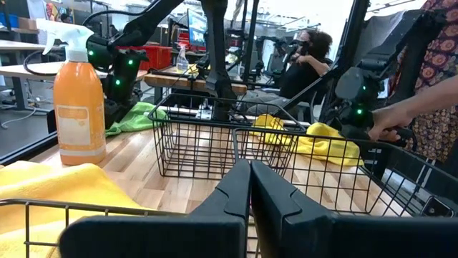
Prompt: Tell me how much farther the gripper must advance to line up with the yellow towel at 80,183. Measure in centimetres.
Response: Roughly 20.1 centimetres ahead of the tips.

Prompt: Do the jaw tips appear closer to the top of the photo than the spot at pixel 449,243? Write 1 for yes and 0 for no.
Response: 1.

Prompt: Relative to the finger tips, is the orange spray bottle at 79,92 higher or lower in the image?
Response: The orange spray bottle at 79,92 is higher in the image.

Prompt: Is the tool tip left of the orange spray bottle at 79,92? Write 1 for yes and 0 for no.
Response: 0

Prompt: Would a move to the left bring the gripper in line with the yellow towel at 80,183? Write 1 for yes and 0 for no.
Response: 1

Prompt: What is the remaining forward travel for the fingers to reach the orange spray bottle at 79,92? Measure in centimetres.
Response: Approx. 31.0 centimetres.

